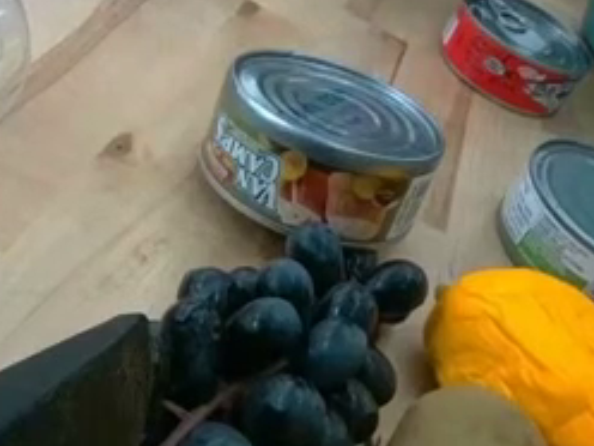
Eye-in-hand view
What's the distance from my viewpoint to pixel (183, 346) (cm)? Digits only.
19
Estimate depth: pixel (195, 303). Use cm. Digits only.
20
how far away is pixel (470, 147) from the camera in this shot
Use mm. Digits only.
379
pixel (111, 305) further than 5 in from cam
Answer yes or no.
yes
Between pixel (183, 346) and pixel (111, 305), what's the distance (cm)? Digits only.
5
